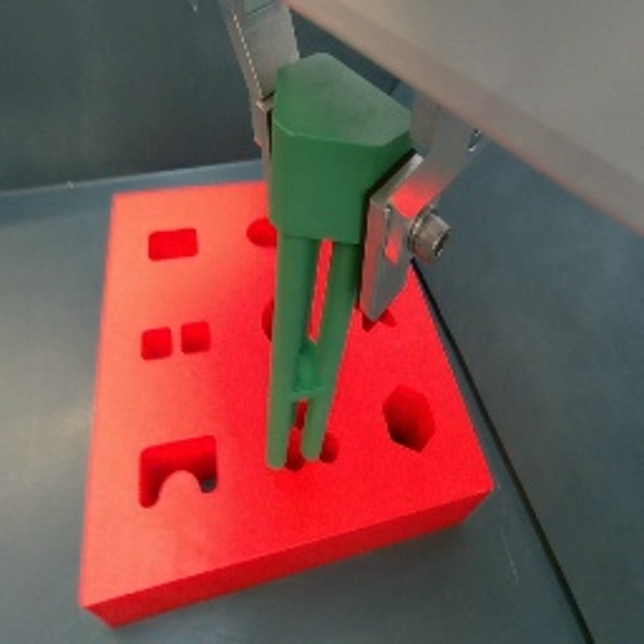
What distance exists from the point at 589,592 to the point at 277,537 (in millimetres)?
203

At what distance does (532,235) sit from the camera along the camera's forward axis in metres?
0.317

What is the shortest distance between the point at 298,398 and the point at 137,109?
315 millimetres

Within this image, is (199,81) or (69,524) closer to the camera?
(69,524)

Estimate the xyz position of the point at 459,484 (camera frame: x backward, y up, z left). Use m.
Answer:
(-0.235, -0.073, -0.087)

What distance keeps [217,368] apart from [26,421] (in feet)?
0.470

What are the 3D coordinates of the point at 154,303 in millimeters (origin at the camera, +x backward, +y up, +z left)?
(-270, 10, 110)

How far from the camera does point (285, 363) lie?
16.2 cm

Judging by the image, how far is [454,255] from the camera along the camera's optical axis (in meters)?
0.360

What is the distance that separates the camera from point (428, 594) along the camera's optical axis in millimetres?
250

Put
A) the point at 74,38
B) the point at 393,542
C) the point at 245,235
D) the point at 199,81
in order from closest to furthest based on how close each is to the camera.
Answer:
the point at 393,542
the point at 245,235
the point at 74,38
the point at 199,81

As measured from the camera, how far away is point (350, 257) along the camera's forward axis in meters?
0.134

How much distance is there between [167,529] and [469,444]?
0.182 m

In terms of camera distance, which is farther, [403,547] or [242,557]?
[403,547]

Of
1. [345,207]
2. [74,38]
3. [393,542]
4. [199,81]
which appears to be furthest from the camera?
[199,81]

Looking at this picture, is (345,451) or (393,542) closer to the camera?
(345,451)

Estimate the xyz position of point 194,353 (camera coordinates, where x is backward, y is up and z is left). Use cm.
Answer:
(-25.5, -1.5, 7.8)

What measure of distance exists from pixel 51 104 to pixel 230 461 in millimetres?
307

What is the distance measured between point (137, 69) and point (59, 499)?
0.931 feet

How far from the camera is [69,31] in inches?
12.98

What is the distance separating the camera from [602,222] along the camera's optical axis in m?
0.287

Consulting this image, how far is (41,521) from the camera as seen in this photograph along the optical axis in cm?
24.3

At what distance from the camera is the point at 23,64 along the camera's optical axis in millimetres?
331
